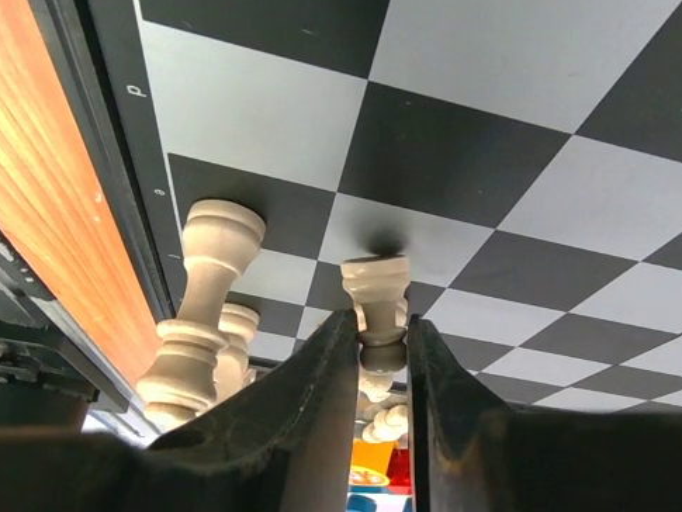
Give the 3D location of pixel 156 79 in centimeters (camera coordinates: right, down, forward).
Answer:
(-3.1, -3.0, 10.5)

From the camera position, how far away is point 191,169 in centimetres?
13.0

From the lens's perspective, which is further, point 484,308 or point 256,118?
point 484,308

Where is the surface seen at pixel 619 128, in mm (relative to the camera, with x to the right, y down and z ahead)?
(46, -21, 94)

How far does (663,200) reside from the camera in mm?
110

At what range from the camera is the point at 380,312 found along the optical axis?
14.2cm

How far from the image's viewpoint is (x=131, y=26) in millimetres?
95

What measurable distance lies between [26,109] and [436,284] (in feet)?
0.369

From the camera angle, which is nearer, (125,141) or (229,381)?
(125,141)

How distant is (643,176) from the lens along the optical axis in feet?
0.342

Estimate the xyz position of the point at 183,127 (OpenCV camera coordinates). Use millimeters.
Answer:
(-29, -24, 116)

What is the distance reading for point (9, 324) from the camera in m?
0.351

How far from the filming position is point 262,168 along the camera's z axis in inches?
4.88

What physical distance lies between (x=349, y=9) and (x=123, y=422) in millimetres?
564

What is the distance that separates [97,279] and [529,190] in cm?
20.1

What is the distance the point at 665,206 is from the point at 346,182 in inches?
2.49

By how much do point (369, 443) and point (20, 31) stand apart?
1.334 ft

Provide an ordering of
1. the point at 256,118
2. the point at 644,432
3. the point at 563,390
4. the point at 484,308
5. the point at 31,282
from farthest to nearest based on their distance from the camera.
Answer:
the point at 31,282, the point at 563,390, the point at 484,308, the point at 256,118, the point at 644,432

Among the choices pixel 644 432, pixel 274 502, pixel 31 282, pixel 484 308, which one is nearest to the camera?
pixel 644 432

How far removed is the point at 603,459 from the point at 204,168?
0.358 ft

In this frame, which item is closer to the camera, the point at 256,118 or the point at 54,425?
the point at 256,118

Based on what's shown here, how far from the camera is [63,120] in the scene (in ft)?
0.522

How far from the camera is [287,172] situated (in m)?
0.124
